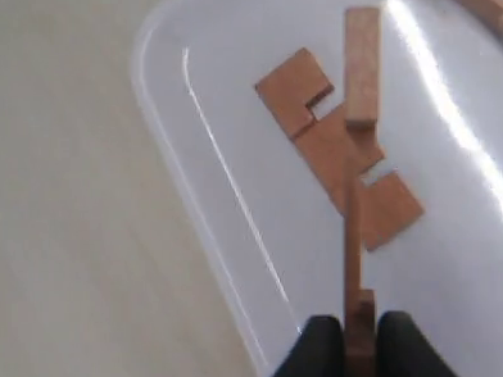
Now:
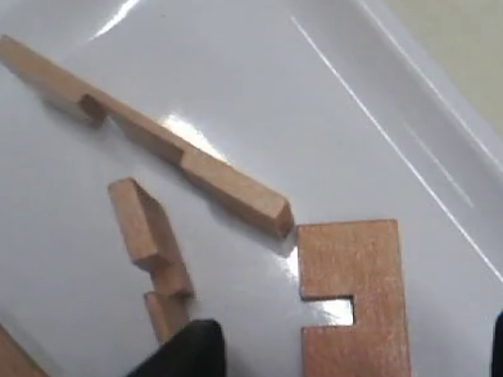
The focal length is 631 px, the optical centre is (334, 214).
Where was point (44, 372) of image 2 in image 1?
[376, 146]
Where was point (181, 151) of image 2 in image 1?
[501, 9]
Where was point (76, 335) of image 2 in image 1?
[397, 127]
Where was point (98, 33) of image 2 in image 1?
out of view
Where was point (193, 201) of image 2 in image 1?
[488, 47]
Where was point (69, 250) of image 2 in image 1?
[400, 70]
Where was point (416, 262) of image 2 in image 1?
out of view
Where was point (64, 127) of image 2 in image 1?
out of view
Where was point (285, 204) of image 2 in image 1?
out of view
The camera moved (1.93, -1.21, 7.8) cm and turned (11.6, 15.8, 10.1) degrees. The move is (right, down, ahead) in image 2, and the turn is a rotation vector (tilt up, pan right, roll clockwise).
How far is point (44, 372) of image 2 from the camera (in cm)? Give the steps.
Match in image 1: (376, 146)
Lens distortion: small
Corrected for the turn = (376, 146) rotated by (-11.6, -15.8, -10.1) degrees = (199, 284)
Parallax in x = 199 − 44 = 155 px
Pixels from centre = 199 − 334 = -135 px
Depth = (focal length × move right − pixels from centre × move ahead) ÷ parallax = (631 × 1.93 − (-135) × 7.8) ÷ 155 = (1217.83 − (-1053)) ÷ 155 = 2270.83 ÷ 155 = 14.7 cm
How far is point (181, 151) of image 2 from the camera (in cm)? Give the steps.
Match in image 1: (501, 9)
Lens distortion: small
Corrected for the turn = (501, 9) rotated by (-11.6, -15.8, -10.1) degrees = (296, 138)
Parallax in x = 296 − 181 = 115 px
Pixels from centre = 296 − 334 = -38 px
Depth = (focal length × move right − pixels from centre × move ahead) ÷ parallax = (631 × 1.93 − (-38) × 7.8) ÷ 115 = (1217.83 − (-296.4)) ÷ 115 = 1514.23 ÷ 115 = 13.2 cm
